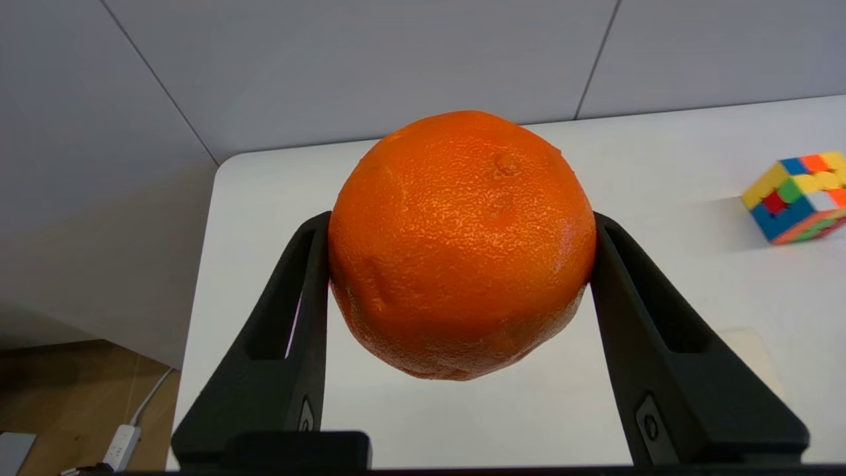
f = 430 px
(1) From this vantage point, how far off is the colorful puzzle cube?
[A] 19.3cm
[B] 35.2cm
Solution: [B] 35.2cm
